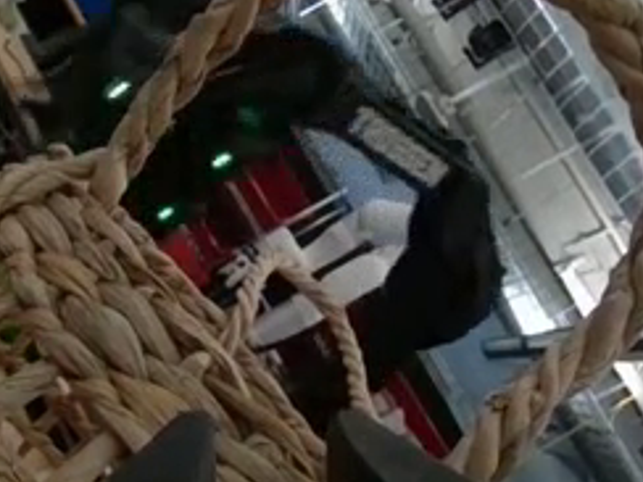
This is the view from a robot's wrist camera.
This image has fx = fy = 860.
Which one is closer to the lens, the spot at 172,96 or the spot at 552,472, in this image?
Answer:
the spot at 172,96
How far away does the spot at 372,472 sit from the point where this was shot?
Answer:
roughly 9 centimeters
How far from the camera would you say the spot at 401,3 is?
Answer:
roughly 436 centimeters
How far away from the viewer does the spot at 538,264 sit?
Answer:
roughly 396 centimeters
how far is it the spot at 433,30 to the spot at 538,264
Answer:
roughly 122 centimeters
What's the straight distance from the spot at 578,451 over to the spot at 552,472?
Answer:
roughly 15 centimeters
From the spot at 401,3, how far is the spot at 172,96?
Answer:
roughly 432 centimeters
